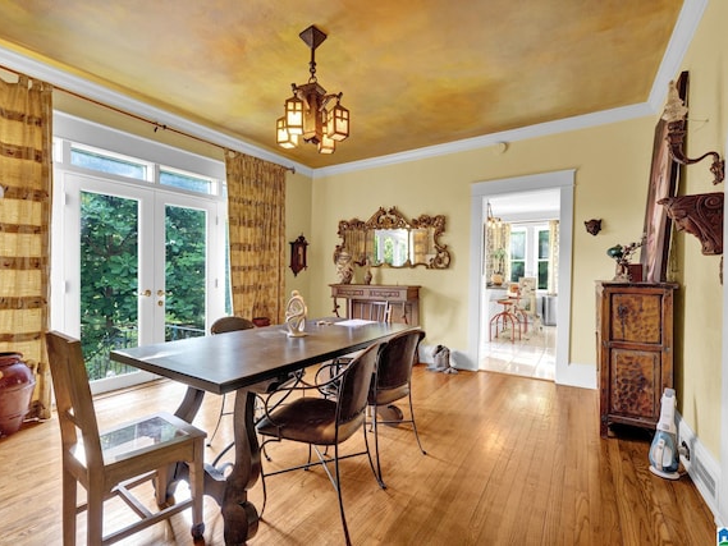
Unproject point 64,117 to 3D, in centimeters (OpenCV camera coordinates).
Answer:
(-250, -130, 304)

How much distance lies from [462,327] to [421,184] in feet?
6.31

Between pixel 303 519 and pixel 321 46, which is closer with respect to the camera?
pixel 303 519

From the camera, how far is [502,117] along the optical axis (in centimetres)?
385

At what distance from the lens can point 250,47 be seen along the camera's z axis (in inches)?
104

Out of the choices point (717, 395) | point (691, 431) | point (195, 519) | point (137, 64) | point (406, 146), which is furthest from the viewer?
point (406, 146)

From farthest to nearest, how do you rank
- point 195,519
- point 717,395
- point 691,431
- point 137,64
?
point 137,64 > point 691,431 > point 717,395 > point 195,519

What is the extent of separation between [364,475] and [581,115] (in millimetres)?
3920

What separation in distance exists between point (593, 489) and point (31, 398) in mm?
3842

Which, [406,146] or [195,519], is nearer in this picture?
[195,519]

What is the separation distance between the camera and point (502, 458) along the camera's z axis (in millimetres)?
2397

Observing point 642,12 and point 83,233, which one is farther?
point 83,233

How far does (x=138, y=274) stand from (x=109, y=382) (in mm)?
1063

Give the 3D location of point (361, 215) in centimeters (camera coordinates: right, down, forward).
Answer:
(-4, -83, 537)

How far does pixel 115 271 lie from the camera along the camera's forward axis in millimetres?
3486

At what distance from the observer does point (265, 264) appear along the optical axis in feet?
15.8

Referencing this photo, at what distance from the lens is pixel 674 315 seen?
2612 millimetres

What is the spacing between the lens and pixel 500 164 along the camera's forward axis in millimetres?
4363

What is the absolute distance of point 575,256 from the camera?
12.9 ft

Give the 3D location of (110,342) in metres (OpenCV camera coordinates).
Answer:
(-2.43, 0.66, 3.49)

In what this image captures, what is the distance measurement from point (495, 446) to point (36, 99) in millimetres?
4279

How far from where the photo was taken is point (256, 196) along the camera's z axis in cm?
468

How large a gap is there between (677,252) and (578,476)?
172 centimetres
